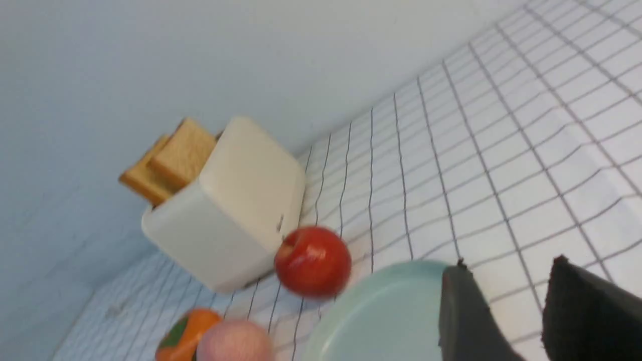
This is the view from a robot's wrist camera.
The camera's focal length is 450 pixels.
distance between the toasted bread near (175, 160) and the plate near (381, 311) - 30.3 cm.
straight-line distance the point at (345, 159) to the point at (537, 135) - 32.2 cm.
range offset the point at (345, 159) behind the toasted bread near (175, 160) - 16.9 cm.
